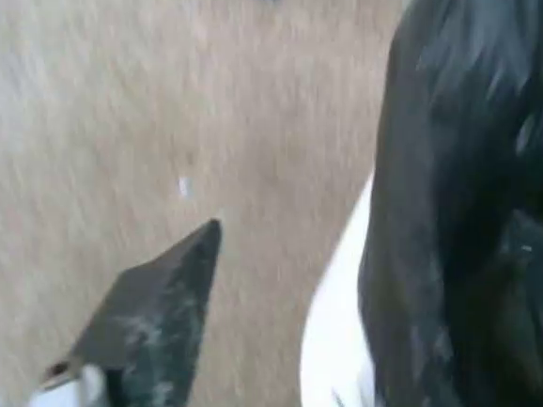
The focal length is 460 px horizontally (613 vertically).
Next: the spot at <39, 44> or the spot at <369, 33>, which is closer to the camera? the spot at <39, 44>
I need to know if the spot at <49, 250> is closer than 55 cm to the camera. yes
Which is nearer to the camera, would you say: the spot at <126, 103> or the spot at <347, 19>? the spot at <126, 103>
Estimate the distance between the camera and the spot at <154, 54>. 44.8 cm
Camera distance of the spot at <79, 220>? 39.4 cm
